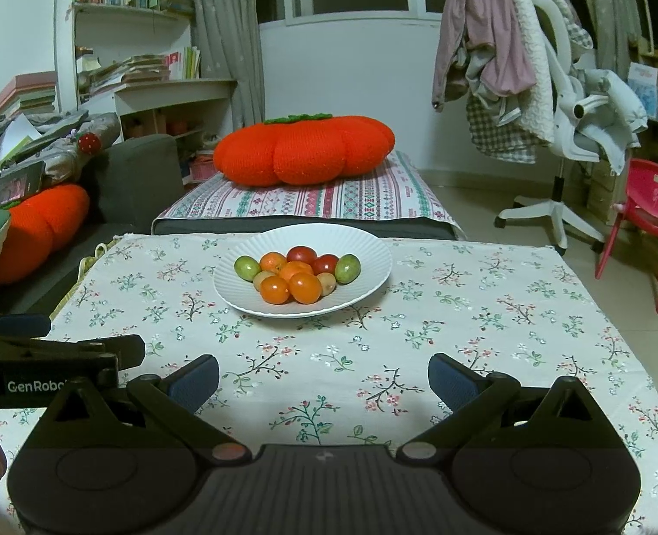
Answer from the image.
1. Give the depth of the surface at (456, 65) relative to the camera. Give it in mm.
960 mm.
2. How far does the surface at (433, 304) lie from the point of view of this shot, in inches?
14.7 in.
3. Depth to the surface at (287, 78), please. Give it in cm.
177.0 cm.
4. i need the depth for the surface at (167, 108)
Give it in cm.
154.3 cm.
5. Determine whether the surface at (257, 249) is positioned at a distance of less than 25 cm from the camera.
No.
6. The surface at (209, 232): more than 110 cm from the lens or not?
No.
